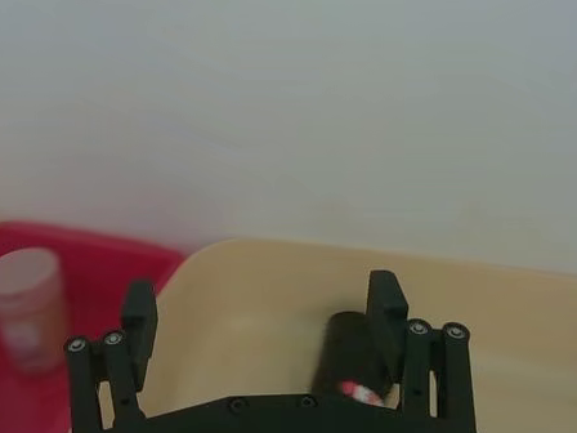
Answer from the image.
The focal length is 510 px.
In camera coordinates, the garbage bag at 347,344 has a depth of 0.360 metres.
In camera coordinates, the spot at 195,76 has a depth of 0.332 metres.
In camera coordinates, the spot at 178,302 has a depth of 0.346 metres.
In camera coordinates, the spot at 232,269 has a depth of 0.391 metres.
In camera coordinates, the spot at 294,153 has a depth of 0.350 metres.
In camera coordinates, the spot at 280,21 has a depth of 0.301 metres.
